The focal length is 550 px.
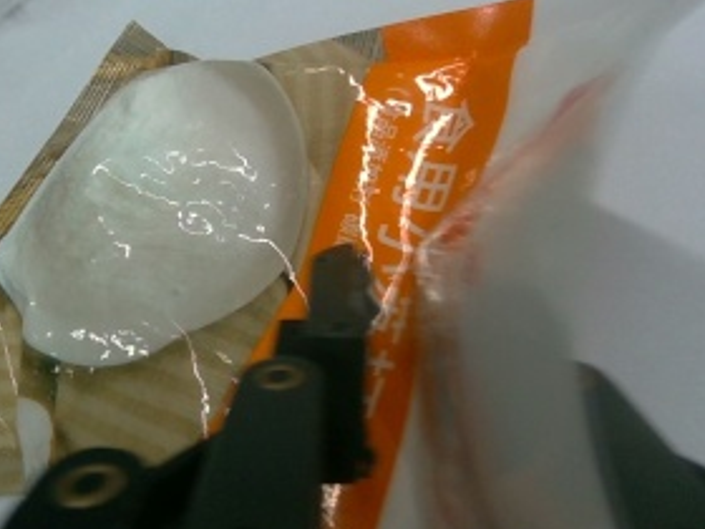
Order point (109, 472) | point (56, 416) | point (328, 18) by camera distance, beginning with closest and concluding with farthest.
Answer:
point (109, 472), point (56, 416), point (328, 18)

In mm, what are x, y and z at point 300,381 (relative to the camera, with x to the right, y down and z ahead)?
(-7, 15, 71)

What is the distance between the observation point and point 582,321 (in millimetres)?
135

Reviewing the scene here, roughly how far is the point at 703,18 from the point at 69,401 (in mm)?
202

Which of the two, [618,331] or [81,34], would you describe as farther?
[81,34]

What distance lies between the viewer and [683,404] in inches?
4.98

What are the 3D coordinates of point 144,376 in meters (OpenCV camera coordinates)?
(-0.042, 0.022, 0.109)

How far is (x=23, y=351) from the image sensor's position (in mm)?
133

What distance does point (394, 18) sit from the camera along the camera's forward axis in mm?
191

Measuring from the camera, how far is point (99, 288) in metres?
0.133

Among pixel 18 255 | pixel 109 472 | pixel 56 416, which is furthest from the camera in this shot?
pixel 18 255

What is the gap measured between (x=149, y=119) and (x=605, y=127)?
12.6 centimetres

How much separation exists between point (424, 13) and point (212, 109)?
0.298 feet

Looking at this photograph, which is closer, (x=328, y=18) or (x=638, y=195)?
(x=638, y=195)

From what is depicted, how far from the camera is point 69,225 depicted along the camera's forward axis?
0.452ft

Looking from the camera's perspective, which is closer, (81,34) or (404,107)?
(404,107)

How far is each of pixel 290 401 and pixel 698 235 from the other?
12.3 centimetres

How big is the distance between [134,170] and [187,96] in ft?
0.081

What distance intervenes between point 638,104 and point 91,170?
153 millimetres

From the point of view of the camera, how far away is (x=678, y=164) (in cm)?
14.9

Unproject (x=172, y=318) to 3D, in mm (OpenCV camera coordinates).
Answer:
(-42, 13, 127)

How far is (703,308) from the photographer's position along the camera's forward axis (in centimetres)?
13.3

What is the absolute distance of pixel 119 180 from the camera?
142 millimetres
